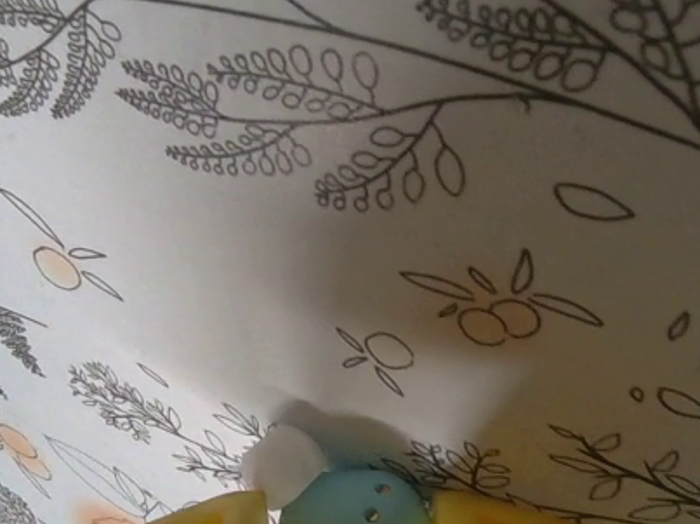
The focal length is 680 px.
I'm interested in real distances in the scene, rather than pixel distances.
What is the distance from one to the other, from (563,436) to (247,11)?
0.06 meters

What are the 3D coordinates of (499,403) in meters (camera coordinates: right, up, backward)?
(0.017, -0.016, -0.077)

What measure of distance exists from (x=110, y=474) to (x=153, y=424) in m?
0.03

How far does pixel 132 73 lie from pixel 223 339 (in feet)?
0.12

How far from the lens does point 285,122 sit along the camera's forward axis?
66mm

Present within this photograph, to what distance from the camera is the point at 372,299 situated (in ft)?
0.25

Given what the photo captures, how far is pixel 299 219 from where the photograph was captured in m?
0.07

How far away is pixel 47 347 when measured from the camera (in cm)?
11.4

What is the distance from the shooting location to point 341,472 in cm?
9.4

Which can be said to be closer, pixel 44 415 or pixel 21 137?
pixel 21 137

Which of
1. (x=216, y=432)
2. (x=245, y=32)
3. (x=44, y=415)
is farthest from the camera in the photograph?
(x=44, y=415)

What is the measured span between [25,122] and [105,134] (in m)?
0.01

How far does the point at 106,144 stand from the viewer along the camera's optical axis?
79 mm

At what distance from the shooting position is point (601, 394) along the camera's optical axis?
0.228 ft

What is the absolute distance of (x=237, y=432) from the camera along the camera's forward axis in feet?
0.34

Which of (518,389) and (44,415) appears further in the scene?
(44,415)

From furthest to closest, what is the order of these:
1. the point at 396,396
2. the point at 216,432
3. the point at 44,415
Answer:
the point at 44,415, the point at 216,432, the point at 396,396

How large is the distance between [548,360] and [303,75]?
0.04 metres

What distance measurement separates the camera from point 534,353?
70 mm

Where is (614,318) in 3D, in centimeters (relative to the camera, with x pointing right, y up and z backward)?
(2.5, -0.5, -6.4)

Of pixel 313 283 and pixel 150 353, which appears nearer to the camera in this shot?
pixel 313 283

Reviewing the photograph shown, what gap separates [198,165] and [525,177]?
36 millimetres

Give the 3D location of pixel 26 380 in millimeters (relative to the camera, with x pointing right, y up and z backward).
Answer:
(-60, -22, -126)
